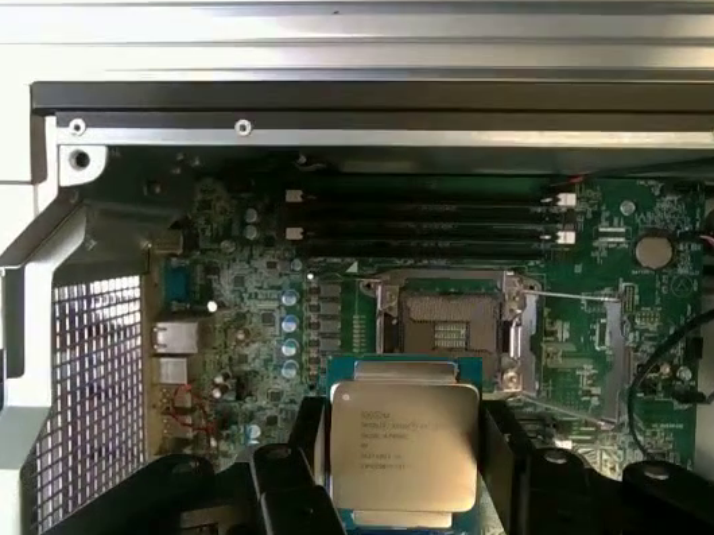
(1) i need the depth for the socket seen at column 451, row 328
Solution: Depth: 11.9 in.
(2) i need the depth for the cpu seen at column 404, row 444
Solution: Depth: 5.5 in.
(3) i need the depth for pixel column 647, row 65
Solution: Depth: 5.9 in.
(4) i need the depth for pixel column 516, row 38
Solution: Depth: 6.0 in.
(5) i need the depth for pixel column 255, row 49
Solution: Depth: 6.1 in.
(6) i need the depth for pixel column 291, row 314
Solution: Depth: 12.2 in.
